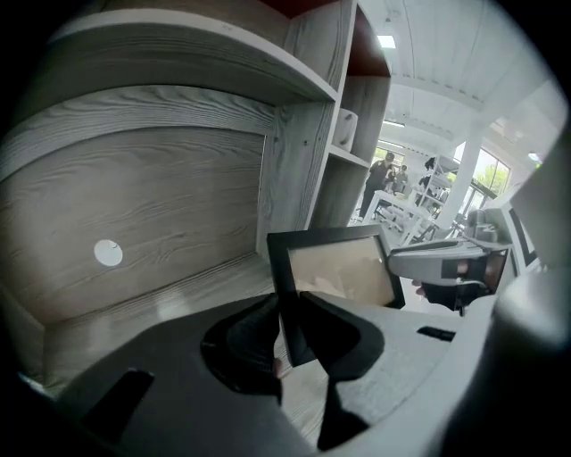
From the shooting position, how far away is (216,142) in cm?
17.5

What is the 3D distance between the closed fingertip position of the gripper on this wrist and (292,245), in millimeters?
38

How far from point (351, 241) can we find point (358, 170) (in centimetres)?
31.2

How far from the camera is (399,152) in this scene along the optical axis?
2.932 m

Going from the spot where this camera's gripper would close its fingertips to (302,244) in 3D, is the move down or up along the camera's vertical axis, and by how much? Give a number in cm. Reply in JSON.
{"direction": "up", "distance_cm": 3.8}

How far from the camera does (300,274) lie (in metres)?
0.113

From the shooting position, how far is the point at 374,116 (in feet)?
0.869

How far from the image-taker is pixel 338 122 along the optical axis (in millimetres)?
227

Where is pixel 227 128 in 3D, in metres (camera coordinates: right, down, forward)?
(-0.089, -0.150, 0.167)

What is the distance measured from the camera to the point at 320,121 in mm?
147

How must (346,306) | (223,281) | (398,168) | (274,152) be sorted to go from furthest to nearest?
(398,168), (223,281), (274,152), (346,306)

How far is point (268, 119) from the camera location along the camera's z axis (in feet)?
0.645

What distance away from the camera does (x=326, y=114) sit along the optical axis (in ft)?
0.457

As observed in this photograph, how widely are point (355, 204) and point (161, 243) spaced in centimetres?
48.6

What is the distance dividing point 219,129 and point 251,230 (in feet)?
0.720

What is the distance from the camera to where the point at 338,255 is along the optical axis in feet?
0.415

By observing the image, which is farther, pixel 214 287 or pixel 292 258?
pixel 214 287

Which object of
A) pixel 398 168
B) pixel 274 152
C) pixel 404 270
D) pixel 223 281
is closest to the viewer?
pixel 404 270

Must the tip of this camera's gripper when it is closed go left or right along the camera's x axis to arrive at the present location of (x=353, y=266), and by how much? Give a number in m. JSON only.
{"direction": "right", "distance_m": 0.061}

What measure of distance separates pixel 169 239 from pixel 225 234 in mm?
110

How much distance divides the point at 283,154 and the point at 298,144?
35 millimetres

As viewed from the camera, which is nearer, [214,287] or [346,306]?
[346,306]

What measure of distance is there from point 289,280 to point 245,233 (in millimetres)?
228

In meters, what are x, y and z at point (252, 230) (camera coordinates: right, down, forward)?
(-0.085, 0.009, 0.321)

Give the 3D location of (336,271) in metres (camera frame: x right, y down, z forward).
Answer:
(0.048, 0.043, 0.122)

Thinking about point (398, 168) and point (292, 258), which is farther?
point (398, 168)

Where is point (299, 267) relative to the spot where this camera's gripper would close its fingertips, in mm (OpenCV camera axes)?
(3, -18, 5)
